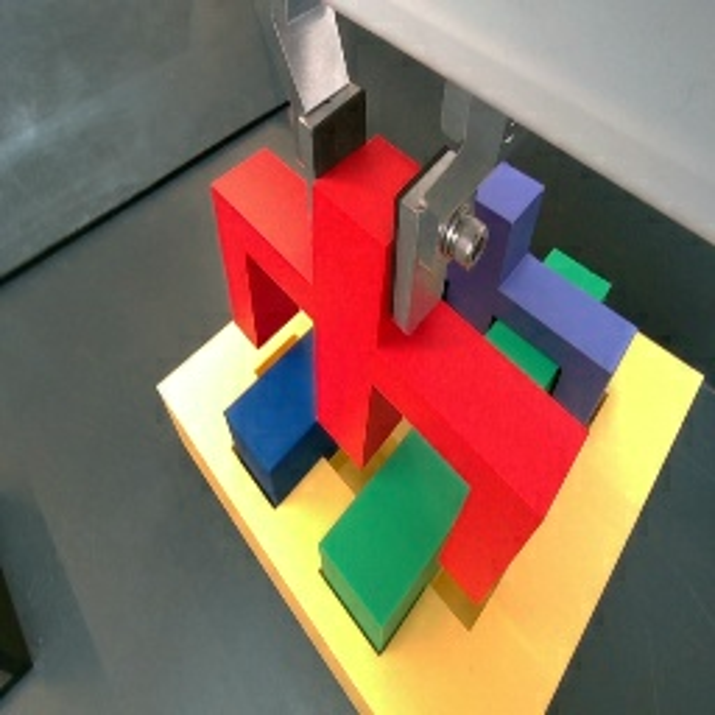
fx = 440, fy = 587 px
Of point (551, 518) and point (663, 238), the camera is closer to point (551, 518).
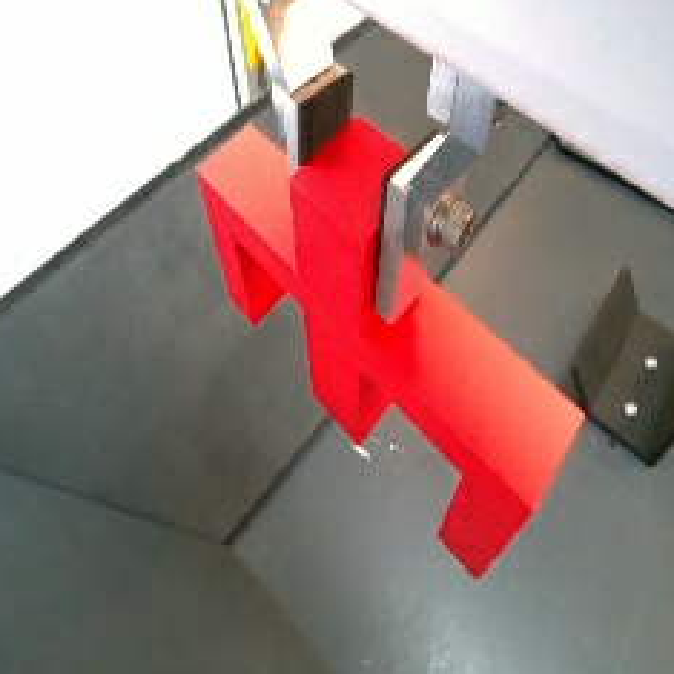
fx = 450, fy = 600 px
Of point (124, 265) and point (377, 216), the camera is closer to point (377, 216).
